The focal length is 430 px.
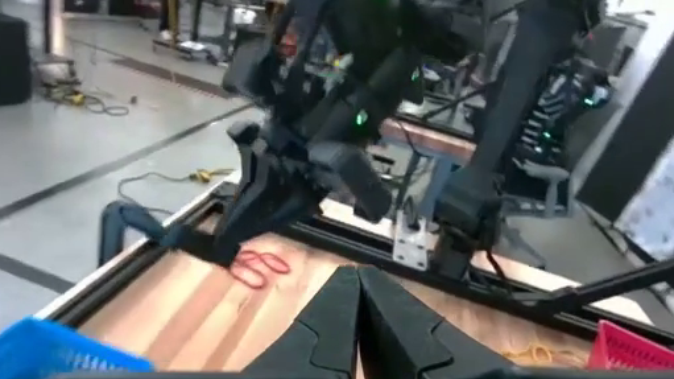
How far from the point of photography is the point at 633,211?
341.0cm

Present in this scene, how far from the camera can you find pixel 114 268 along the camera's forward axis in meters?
0.451

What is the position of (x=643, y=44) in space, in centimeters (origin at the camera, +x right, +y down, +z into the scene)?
(265.9, -125.8, 386.1)

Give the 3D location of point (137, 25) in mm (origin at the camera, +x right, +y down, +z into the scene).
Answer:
(-2679, -2193, 5722)

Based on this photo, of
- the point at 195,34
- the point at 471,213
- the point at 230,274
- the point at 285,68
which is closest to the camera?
the point at 285,68

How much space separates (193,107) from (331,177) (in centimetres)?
412.4

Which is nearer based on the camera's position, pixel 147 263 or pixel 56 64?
pixel 147 263

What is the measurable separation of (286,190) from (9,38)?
3.517 m

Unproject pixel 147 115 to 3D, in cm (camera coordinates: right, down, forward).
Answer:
(-160.4, -62.2, 357.0)

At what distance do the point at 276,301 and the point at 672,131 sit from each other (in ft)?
12.656

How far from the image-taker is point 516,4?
15.68 inches

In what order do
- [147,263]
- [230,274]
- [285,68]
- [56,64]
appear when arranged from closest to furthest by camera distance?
1. [285,68]
2. [147,263]
3. [230,274]
4. [56,64]

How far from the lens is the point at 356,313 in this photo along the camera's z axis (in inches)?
3.04

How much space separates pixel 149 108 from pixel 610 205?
13.263ft

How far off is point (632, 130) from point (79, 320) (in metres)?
4.329

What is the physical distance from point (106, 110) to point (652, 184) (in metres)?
4.302

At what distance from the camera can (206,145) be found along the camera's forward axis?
3308 millimetres

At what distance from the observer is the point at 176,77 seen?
4.931m

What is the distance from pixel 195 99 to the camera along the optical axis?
432.6 cm

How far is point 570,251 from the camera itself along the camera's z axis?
310.7cm

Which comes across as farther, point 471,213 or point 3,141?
point 3,141

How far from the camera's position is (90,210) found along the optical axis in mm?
2102

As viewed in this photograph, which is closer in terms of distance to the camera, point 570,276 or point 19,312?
point 19,312
